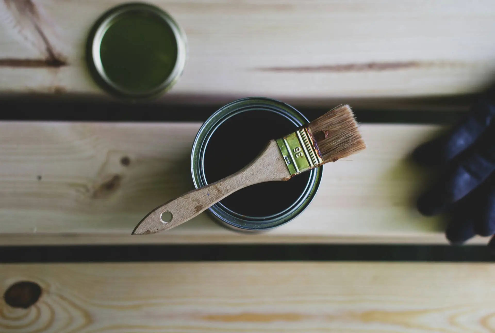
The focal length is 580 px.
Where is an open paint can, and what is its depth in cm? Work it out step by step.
Location: (238, 152)
Opposite edges: (231, 103), (271, 227)
Span in pixels = √((271 − 231)² + (227 − 103)²) = 130 px
Real span ≈ 11.6 cm
Depth = focal length × real span / span in pixels = 580 × 11.6 / 130 = 51.8 cm
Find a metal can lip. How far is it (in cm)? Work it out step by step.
Location: (200, 175)
Opposite edges: (232, 102), (270, 228)
Span in pixels = √((270 − 232)² + (228 − 102)²) = 132 px
Real span ≈ 11.5 cm
Depth = focal length × real span / span in pixels = 580 × 11.5 / 132 = 50.5 cm
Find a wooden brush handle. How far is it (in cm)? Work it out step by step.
Location: (217, 190)
Opposite edges: (132, 232), (282, 157)
Span in pixels = √((282 − 132)² + (232 − 157)²) = 168 px
Real span ≈ 13.7 cm
Depth = focal length × real span / span in pixels = 580 × 13.7 / 168 = 47.3 cm
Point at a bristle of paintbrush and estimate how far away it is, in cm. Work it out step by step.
Location: (336, 134)
Opposite edges: (333, 108), (339, 158)
Span in pixels = √((339 − 333)² + (158 − 108)²) = 50 px
Real span ≈ 4.3 cm
Depth = focal length × real span / span in pixels = 580 × 4.3 / 50 = 49.9 cm
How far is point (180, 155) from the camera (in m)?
0.603
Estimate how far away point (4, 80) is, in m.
0.603
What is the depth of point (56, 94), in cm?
60.9
